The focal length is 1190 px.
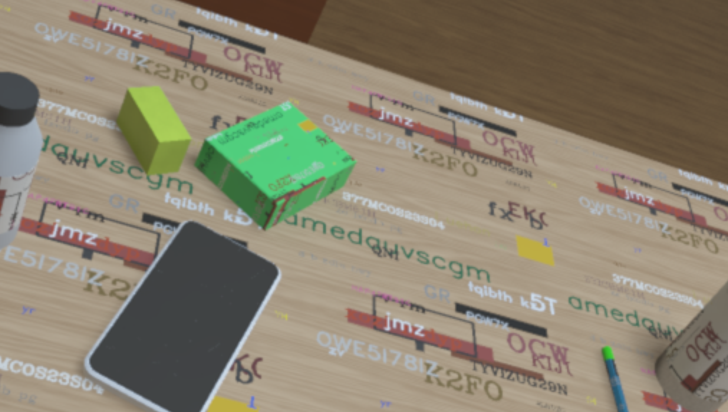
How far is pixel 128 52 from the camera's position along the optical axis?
869mm

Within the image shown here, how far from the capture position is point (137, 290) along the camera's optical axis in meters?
0.699

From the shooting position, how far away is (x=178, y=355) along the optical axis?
67.7cm

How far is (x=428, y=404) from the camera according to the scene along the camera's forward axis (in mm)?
740

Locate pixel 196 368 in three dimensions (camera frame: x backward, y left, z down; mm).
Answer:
(-676, 96, 93)

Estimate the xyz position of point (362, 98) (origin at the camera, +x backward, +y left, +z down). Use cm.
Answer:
(-94.4, 0.1, -8.5)

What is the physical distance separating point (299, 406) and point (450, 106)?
36.7 centimetres

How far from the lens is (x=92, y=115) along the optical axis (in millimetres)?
805

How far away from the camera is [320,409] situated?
702 millimetres

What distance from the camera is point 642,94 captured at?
2.782 m

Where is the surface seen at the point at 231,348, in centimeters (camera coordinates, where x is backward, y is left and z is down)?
(-69.7, 7.8, 8.4)

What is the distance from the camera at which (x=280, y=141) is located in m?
0.821

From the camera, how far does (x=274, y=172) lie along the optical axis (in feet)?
2.609
